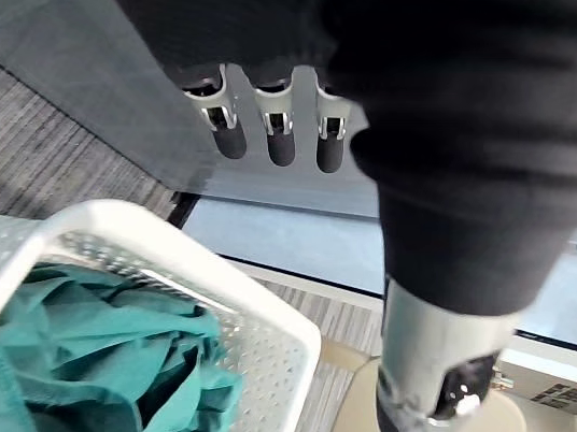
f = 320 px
Query: Would point column 560, row 335 be farther from the viewpoint than point column 14, row 206? Reply YES or NO.
Result: NO
Query: Say whether point column 211, row 29 sits closer to the lens than point column 271, row 199 does. Reply YES or NO.
Result: YES
Query: I need the depth offset of point column 237, row 144 relative to point column 368, row 87, please. (in inches) Use a full sentence.
Result: Compared with point column 368, row 87, point column 237, row 144 is farther from the lens by 4.4 inches.
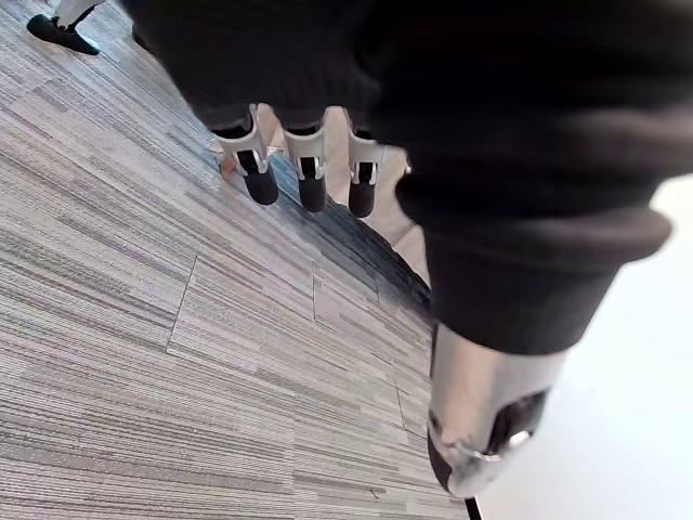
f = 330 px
Query: Would point column 339, row 442 be farther from the viewpoint than point column 30, row 148? Reply YES or NO.
Result: YES
Query: Say whether point column 636, row 391 sits closer to the lens than point column 327, row 239 does. Reply YES or NO.
Result: YES
